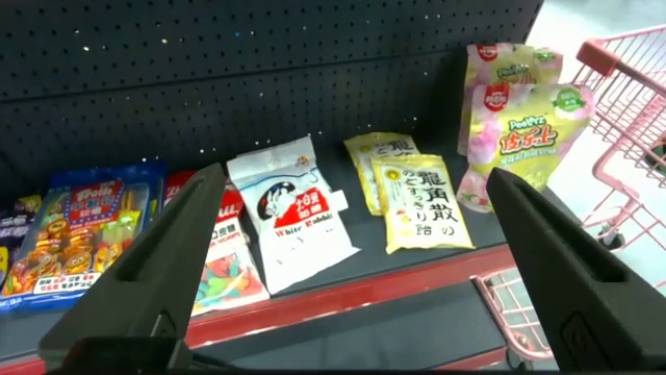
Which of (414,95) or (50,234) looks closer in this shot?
(50,234)

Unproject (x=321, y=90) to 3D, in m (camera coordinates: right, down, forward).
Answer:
(-0.020, -0.173, 0.569)

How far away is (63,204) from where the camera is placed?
0.503 metres

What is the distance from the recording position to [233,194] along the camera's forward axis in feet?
1.669

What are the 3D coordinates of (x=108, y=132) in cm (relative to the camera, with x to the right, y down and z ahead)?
(-34.3, -9.4, 52.1)

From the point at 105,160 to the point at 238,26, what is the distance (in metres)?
0.309

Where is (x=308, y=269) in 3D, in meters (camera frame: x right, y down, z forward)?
(-0.033, 0.103, 0.469)

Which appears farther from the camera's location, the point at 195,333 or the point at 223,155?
the point at 223,155

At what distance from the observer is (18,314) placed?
0.417 metres

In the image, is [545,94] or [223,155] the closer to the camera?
[545,94]

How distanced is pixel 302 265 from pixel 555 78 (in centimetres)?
52.5

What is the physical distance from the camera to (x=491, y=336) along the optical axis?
79.9 cm

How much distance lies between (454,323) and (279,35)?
0.729 m

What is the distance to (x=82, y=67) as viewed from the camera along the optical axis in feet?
1.483

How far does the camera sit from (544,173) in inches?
20.45

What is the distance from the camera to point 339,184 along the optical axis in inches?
23.06

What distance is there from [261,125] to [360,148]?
180 millimetres

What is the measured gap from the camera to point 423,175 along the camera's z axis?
1.888ft

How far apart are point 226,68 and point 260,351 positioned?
0.601 m

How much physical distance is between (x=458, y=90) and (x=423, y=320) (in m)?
0.530

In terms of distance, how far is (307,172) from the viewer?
0.538m
